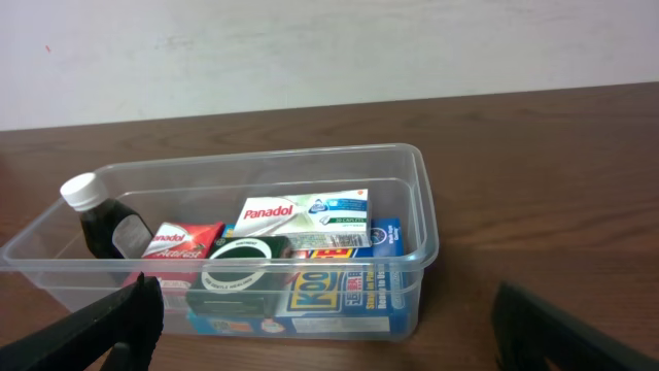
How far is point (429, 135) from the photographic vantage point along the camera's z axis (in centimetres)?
47.8

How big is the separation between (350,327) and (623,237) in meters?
0.253

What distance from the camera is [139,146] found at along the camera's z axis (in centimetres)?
60.6

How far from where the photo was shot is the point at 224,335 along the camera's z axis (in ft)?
0.888

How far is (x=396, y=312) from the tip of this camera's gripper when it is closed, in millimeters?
148

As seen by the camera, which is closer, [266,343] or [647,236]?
[266,343]

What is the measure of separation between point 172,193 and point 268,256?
0.492 feet

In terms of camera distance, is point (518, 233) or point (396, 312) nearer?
point (396, 312)

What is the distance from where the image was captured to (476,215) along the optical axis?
1.109 ft

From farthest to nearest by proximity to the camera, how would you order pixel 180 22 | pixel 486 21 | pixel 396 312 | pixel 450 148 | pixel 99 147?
pixel 99 147 → pixel 180 22 → pixel 486 21 → pixel 450 148 → pixel 396 312

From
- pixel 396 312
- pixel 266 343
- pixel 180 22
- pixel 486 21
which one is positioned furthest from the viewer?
pixel 180 22

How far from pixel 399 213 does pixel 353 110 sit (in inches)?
12.40

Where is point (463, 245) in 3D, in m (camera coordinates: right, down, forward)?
(0.128, 0.057, 0.310)

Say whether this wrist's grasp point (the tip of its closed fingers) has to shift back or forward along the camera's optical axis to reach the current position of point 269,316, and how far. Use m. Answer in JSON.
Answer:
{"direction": "forward", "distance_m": 0.151}

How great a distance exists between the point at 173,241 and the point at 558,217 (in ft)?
1.221

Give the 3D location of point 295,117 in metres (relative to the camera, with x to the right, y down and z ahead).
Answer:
(-0.056, -0.118, 0.600)

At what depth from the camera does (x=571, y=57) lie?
50.2 cm

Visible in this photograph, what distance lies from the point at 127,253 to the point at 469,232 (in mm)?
326

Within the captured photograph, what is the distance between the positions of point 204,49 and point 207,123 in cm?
13.3

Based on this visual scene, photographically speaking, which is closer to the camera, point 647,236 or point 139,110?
point 647,236

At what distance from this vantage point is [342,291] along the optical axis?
0.218 metres

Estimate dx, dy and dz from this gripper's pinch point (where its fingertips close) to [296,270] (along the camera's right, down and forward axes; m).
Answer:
(-0.018, 0.016, 0.103)

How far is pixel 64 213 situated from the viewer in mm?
292

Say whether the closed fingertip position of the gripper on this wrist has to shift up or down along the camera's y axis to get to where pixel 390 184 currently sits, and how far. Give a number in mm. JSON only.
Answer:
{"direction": "up", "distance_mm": 34}

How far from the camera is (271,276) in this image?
21.7 cm

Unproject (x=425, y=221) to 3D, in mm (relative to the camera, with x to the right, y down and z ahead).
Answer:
(61, 23, 205)

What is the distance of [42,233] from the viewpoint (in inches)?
10.86
